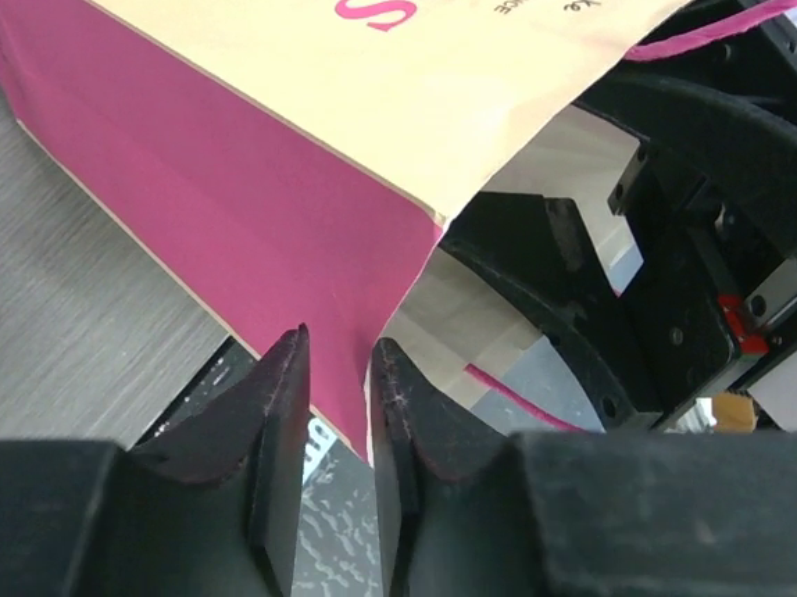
Operator: Robot, how far are your fingertips from the bag at (279, 100)? Use a full sentence.
Robot: The gap from the gripper tips to the bag at (279, 100) is around 0.059 m.
